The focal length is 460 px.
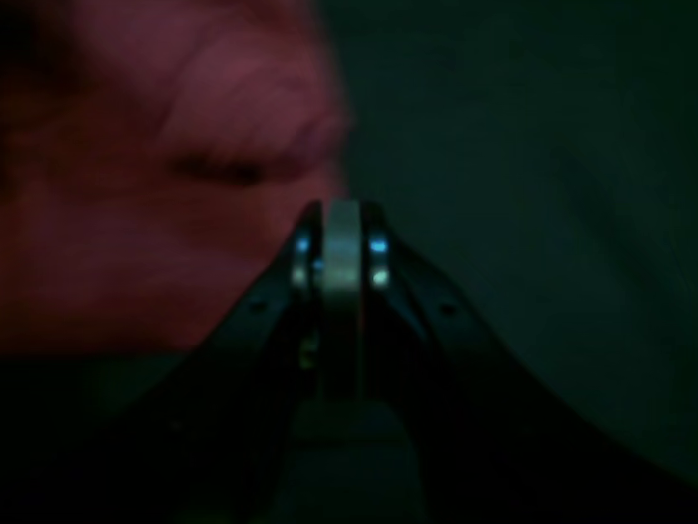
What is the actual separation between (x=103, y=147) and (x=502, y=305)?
0.617 feet

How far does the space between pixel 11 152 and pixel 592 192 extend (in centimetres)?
25.5

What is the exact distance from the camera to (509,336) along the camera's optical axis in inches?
7.94

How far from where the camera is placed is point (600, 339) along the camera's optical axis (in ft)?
0.654

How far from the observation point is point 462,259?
201mm

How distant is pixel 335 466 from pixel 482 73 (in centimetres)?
18.6

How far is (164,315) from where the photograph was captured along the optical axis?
196 mm

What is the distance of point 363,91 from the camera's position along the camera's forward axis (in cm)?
19.9

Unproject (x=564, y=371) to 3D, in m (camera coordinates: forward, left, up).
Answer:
(0.201, -0.096, -0.049)

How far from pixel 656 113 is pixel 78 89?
0.249 meters

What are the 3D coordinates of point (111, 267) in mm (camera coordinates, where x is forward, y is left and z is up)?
(196, 102, -3)

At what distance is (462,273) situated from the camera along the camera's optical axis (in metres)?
0.201

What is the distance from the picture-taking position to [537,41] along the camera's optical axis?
194 mm

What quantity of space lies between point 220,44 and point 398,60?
7.4 cm

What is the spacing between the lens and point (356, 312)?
9.2 centimetres

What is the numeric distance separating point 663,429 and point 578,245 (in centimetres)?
9.2

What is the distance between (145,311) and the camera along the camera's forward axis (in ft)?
0.642

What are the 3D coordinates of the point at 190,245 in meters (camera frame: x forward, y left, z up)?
(0.196, 0.068, 0.007)
